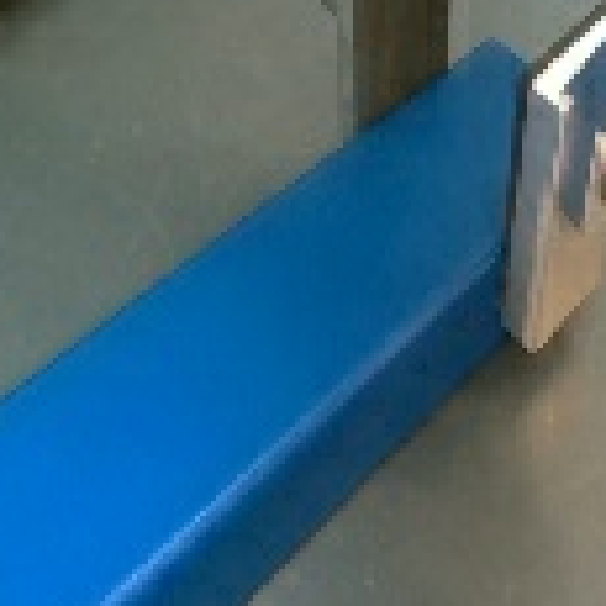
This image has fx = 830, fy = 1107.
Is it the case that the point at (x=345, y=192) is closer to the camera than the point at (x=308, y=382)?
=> No.
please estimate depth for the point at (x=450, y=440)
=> 135 mm.
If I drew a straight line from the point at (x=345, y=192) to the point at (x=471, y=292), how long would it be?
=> 28 mm.
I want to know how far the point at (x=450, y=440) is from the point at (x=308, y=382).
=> 25 mm.
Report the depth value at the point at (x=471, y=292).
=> 142 mm.
